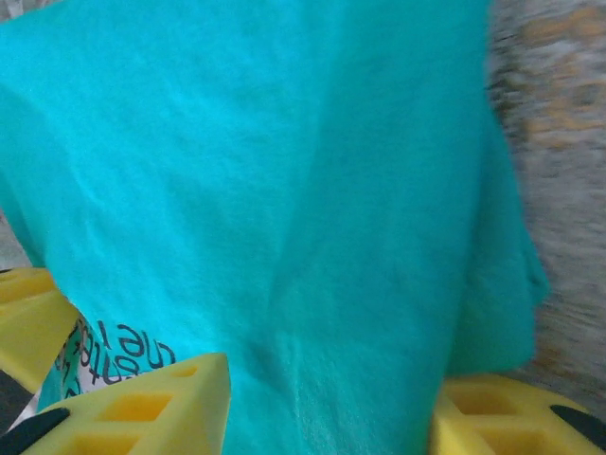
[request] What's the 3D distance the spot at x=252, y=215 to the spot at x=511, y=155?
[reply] Looks like 6.6 centimetres.
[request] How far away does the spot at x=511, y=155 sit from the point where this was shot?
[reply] It's roughly 7.7 centimetres from the lens.
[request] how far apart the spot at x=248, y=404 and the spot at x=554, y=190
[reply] About 9.9 centimetres.
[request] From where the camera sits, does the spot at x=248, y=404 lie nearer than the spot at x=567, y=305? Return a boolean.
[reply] False
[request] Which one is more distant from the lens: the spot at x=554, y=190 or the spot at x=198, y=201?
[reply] The spot at x=198, y=201 sits farther back.
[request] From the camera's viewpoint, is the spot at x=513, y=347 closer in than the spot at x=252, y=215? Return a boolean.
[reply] True
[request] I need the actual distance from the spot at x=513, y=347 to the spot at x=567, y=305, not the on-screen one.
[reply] It comes to 1.3 centimetres.
